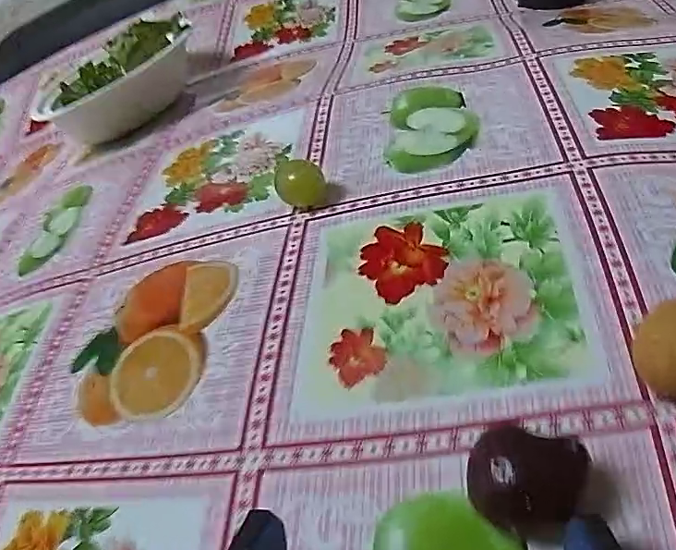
**Question:** Check whether the surface at (670, 267) lies at a greater depth than the surface at (173, 6).
**Answer:** No

**Question:** Range to the surface at (62, 360)?
**Answer:** ~9.5 in

**Question:** Estimate how far from the lens the surface at (171, 241) is.
**Answer:** ~11.1 in

